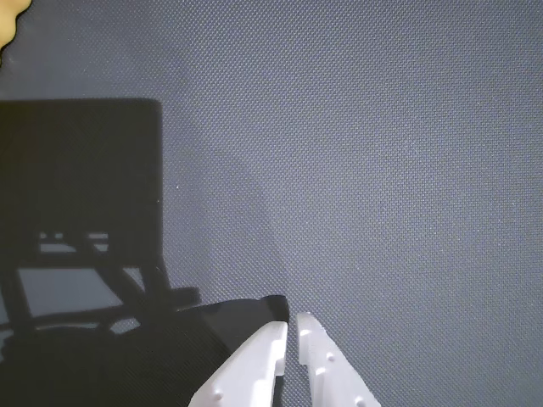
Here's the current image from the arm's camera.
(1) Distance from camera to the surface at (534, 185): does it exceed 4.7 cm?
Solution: yes
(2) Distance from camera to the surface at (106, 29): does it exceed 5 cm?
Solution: yes
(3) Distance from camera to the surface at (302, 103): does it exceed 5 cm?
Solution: yes
